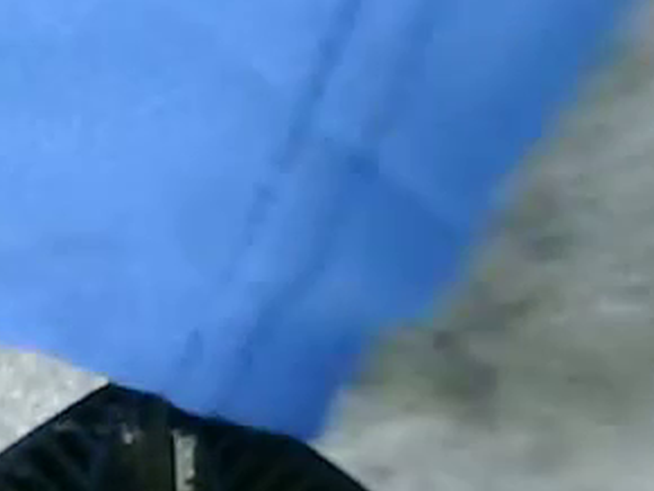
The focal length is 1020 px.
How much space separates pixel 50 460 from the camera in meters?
0.111

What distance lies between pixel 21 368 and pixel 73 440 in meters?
0.019

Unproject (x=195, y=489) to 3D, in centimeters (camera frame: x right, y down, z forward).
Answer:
(-1.6, 2.9, 12.0)

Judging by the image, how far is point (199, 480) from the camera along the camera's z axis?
0.392ft

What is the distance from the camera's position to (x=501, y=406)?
0.134 metres

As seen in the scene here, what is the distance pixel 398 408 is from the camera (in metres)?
0.134

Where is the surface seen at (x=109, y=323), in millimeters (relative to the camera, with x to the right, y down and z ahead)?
(-27, 10, 127)

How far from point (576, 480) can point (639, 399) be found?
0.051 ft

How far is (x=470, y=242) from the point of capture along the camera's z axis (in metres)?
0.119

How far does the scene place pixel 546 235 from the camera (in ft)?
0.395

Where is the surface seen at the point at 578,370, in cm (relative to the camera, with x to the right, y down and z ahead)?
(3.1, 1.6, 13.1)

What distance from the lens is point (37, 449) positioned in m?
0.113

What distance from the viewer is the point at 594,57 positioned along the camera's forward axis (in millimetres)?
106

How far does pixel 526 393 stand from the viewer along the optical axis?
13.3 cm
